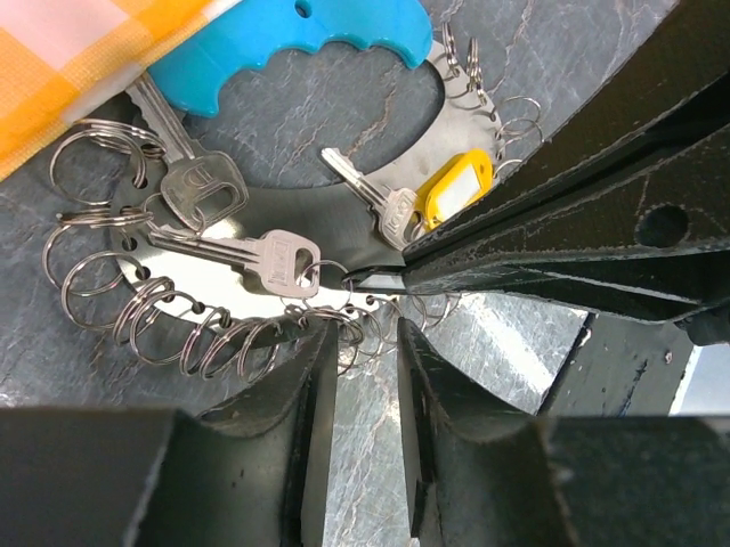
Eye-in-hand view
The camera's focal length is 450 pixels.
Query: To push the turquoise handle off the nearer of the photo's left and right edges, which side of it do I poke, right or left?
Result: right
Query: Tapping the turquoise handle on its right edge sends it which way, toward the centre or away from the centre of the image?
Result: away from the centre
